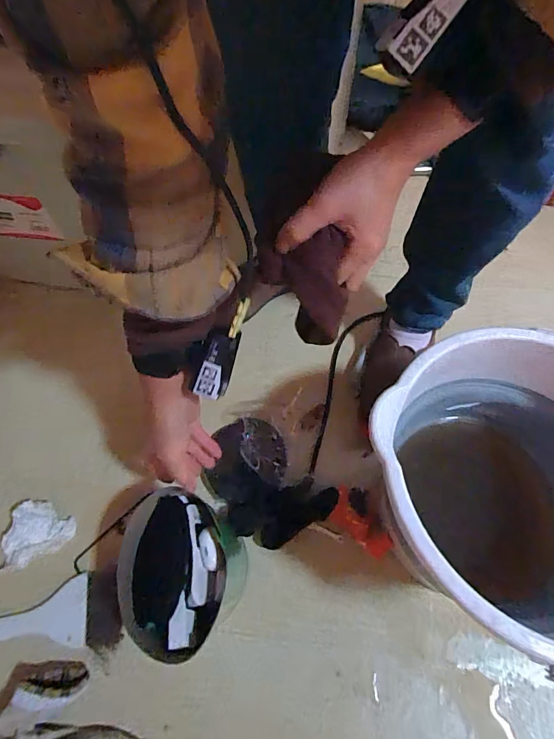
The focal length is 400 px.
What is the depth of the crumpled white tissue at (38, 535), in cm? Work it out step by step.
Edge pixels: (1, 534), (75, 534)
Real span ≈ 9.1 cm
Span in pixels = 75 - 1 = 74 px
Depth = focal length · real span / span in pixels = 400 · 9.1 / 74 = 49.2 cm
